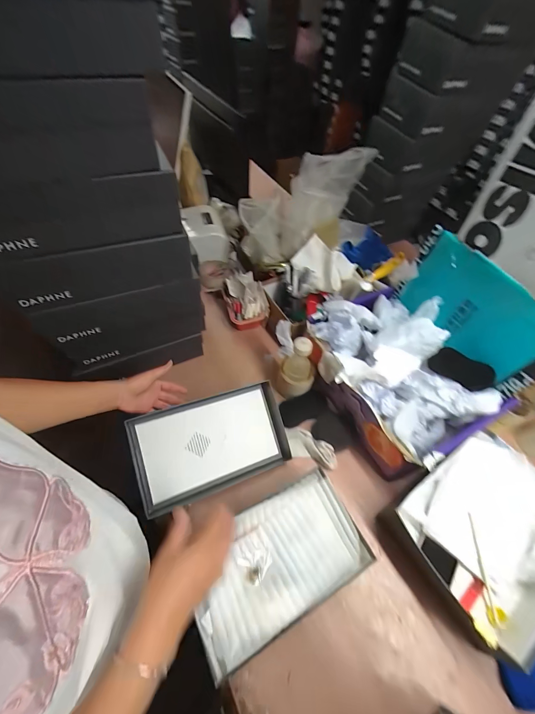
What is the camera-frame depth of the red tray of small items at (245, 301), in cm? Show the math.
Edge pixels: (236, 272), (254, 328)
True size across the view ≈ 17.6 cm
Apparent size = √((254 − 236)² + (328 − 272)²) = 59 px
Focal length ≈ 290 px
Depth = focal length × true size ÷ apparent size = 290 × 17.6 ÷ 59 = 86.5 cm
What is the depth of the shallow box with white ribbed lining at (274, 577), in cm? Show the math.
Edge pixels: (196, 625), (345, 507)
True size across the view ≈ 31.8 cm
Apparent size = √((345 − 196)² + (625 − 507)²) = 190 px
Depth = focal length × true size ÷ apparent size = 290 × 31.8 ÷ 190 = 48.5 cm
